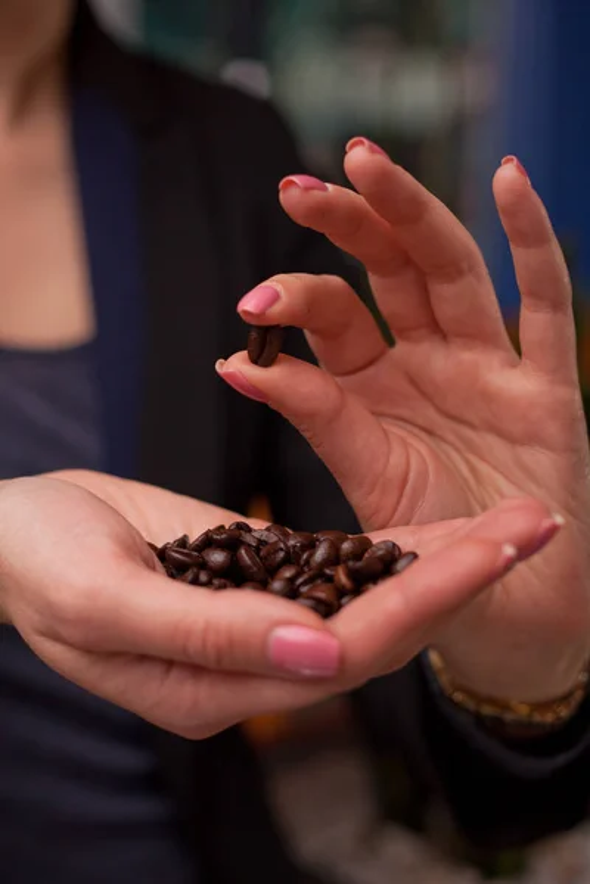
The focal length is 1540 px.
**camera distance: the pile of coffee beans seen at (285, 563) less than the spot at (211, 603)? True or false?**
False

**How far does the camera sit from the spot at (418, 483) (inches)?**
~15.4 in

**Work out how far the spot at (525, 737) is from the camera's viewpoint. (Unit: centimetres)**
~44.0 cm

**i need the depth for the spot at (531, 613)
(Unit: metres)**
~0.385 m

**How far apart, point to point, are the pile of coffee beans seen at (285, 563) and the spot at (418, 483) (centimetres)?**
~4.3 cm

